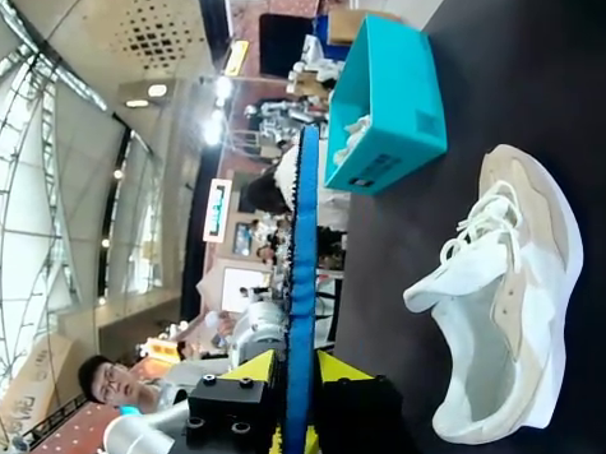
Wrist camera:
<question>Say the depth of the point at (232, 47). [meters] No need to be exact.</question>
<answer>5.2</answer>
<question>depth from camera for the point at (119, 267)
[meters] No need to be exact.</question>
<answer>5.6</answer>
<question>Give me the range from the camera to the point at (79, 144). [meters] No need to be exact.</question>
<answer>4.1</answer>
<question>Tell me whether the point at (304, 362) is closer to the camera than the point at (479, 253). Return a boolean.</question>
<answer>true</answer>
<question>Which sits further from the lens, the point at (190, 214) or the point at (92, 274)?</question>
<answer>point at (190, 214)</answer>
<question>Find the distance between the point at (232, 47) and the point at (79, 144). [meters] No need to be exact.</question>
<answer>4.1</answer>
